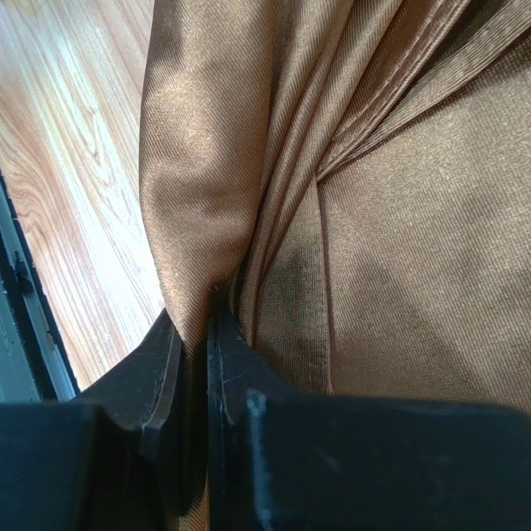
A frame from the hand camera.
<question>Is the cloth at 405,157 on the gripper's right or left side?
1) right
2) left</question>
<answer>1</answer>
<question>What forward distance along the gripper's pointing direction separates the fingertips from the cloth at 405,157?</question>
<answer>0.010 m</answer>
